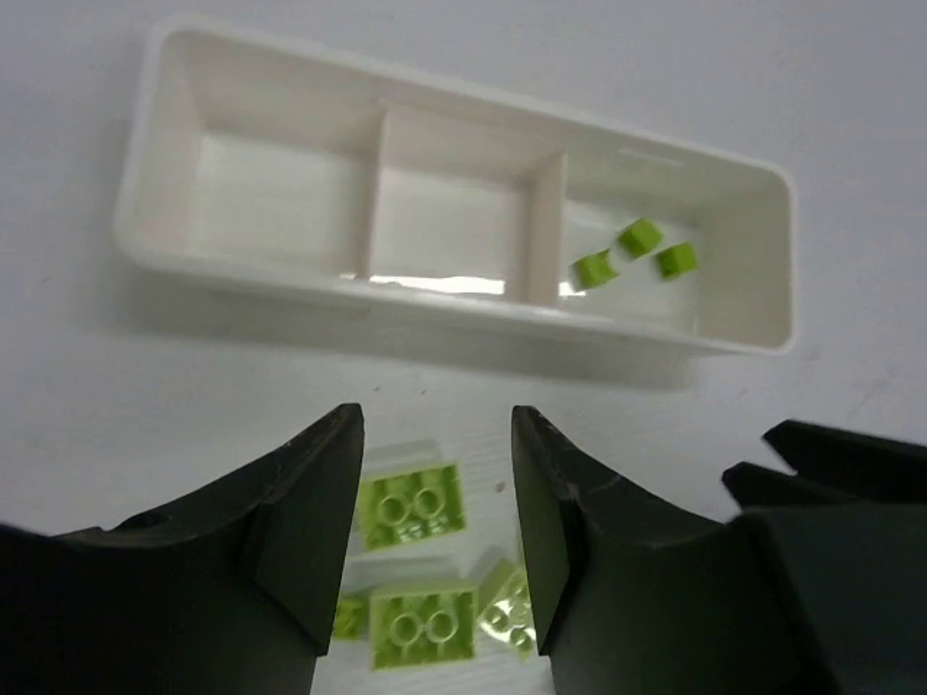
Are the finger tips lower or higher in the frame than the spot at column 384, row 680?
higher
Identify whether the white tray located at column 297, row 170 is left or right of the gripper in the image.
left
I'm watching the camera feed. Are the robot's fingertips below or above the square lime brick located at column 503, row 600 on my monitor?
above
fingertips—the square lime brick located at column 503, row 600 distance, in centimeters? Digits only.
14.7
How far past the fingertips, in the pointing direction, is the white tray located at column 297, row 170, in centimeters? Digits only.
15.9
